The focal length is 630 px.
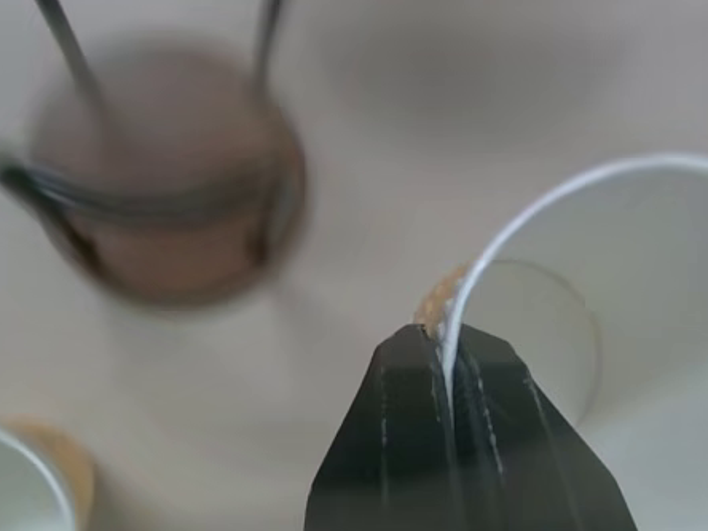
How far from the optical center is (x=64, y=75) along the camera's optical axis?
0.250m

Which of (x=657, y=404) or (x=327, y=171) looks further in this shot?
(x=327, y=171)

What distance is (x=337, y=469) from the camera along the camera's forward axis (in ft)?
0.211

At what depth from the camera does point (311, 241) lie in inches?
10.60

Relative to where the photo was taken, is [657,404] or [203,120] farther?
[203,120]

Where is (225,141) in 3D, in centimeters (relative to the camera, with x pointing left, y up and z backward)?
(5.3, 5.1, -26.3)

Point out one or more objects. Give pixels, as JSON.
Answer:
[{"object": "holder", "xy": [168, 166]}]

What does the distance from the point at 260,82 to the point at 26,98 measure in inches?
3.55

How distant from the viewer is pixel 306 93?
27.4 centimetres

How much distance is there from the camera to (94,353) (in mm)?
245

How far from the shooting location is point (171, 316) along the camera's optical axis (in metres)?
0.252

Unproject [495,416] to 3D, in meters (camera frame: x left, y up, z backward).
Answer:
(-0.015, -0.016, -0.067)

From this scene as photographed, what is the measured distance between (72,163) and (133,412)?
99mm

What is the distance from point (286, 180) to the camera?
0.881 ft

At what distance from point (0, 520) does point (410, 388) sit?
226 mm

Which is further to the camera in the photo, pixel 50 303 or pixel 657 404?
pixel 50 303

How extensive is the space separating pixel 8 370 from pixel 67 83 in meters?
0.112

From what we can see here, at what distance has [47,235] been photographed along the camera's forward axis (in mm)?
244
